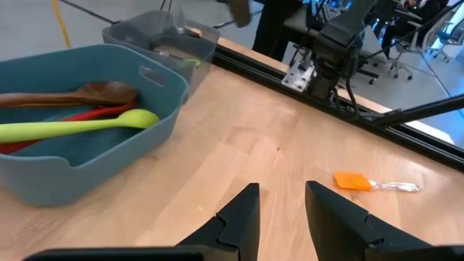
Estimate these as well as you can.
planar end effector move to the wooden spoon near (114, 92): 19.9 cm left, 0.6 cm up
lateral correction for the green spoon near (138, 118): left
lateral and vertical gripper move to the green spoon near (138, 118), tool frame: 15.9 cm left, 2.3 cm down
